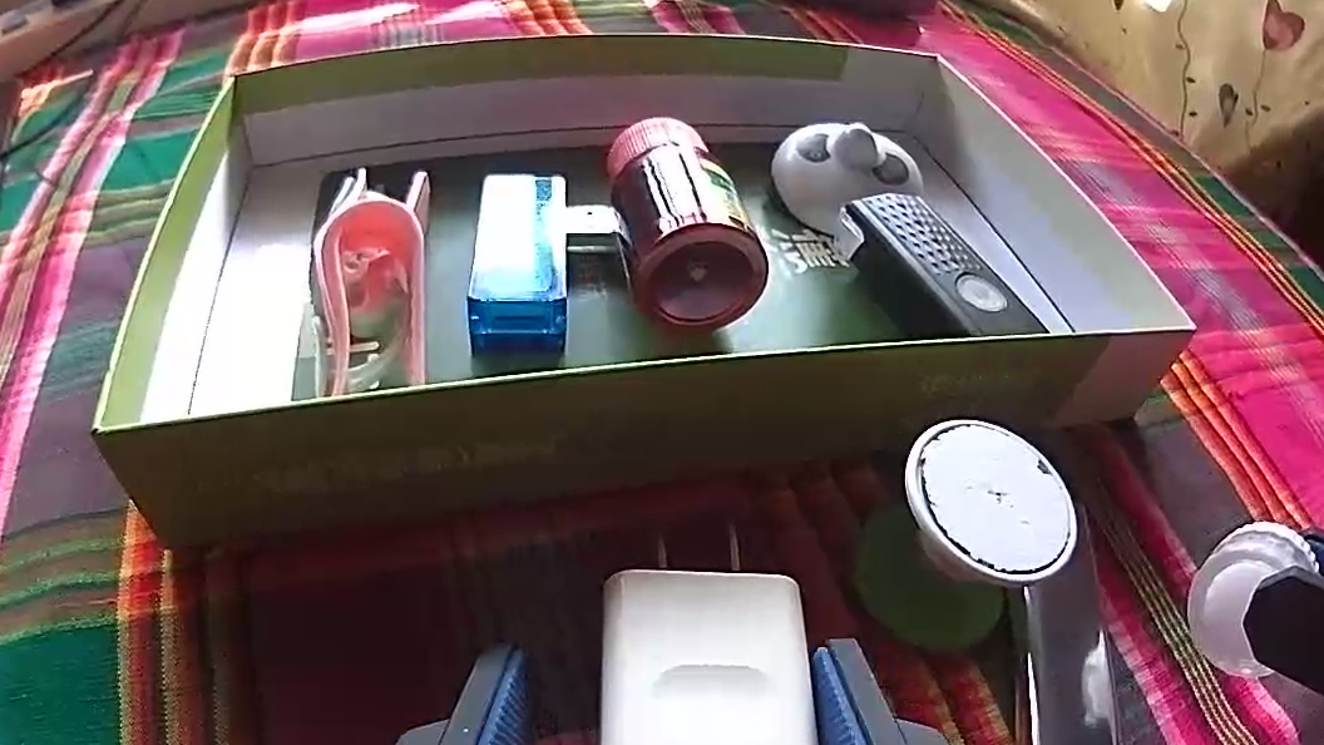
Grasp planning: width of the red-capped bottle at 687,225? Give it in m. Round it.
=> Something like 0.03 metres.
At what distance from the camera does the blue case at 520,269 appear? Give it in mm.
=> Depth: 166 millimetres.
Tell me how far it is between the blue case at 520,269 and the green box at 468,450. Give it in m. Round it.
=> Somewhere around 0.06 metres.
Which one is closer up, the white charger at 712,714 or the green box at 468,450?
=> the white charger
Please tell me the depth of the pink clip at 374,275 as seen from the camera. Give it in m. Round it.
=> That's 0.14 metres.
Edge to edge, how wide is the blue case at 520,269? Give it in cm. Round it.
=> About 2 centimetres, judging by the image.
